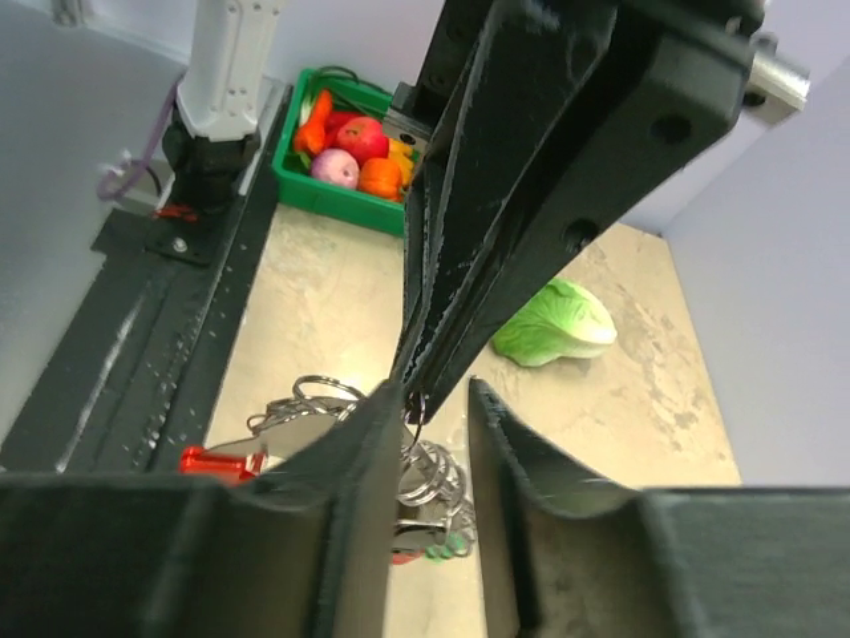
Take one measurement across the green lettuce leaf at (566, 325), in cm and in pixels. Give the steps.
Real size ≈ 12.8 cm
Edges: (526, 366), (594, 298)
Size in the image = √((594 - 526)² + (366 - 298)²) = 96 px
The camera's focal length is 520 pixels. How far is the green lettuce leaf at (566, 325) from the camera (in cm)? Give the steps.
Distance from the camera = focal length · real size / size in the image = 520 · 12.8 / 96 = 69.3 cm
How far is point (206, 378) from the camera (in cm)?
53.0
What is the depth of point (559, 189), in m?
0.123
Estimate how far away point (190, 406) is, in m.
0.509
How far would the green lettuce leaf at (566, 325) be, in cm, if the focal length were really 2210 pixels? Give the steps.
Distance from the camera = focal length · real size / size in the image = 2210 · 12.8 / 96 = 294.7 cm
